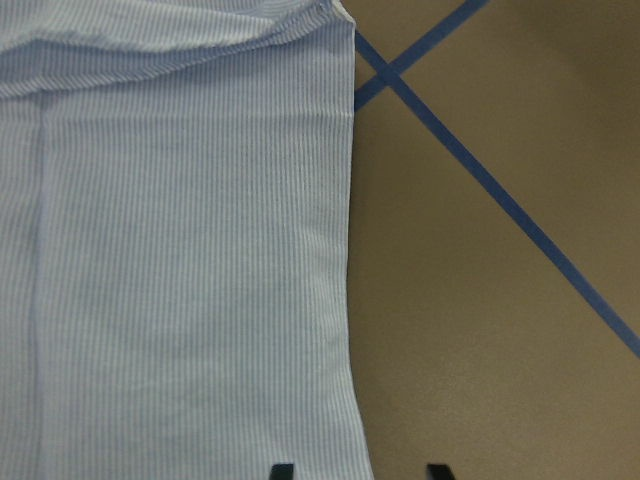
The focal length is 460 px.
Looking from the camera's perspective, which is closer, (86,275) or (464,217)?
(86,275)

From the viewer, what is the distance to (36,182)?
0.864 feet

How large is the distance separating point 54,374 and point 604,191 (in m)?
0.36

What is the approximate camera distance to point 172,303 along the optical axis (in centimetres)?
25.9

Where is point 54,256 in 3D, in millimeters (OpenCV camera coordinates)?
(-148, 10, 256)

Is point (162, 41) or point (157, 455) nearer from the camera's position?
point (157, 455)

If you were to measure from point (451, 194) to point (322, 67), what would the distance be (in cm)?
11.6

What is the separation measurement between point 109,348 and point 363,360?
0.14m

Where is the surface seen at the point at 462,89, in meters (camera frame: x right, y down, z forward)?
(0.096, -0.102, 0.316)

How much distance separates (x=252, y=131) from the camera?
281 mm

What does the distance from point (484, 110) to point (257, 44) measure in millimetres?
156

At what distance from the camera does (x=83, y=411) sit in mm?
243

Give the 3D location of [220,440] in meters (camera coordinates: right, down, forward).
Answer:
(-0.055, 0.109, 0.250)

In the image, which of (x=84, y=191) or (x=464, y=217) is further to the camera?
(x=464, y=217)

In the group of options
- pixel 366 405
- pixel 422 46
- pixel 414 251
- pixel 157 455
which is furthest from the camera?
pixel 422 46

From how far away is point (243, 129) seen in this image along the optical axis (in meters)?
0.28

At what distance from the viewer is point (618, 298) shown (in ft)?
0.98

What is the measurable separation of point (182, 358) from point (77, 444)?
0.07 m

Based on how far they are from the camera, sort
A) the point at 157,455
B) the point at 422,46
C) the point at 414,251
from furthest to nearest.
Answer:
the point at 422,46, the point at 414,251, the point at 157,455

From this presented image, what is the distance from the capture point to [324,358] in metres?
0.27

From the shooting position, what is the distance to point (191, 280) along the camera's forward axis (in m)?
0.26

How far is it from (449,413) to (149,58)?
0.28 m

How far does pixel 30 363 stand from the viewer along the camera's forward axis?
247 millimetres
